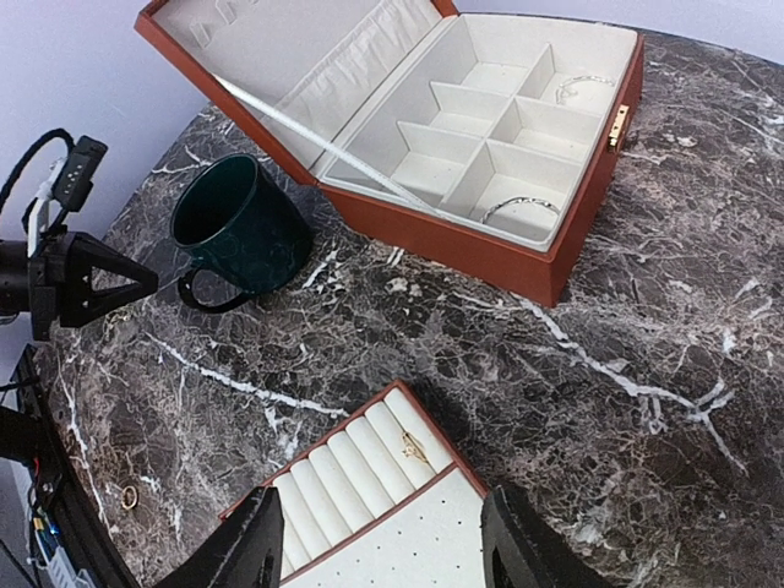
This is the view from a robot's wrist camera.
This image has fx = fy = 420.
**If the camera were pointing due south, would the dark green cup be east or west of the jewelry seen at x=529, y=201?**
East

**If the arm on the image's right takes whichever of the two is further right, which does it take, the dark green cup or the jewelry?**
The jewelry

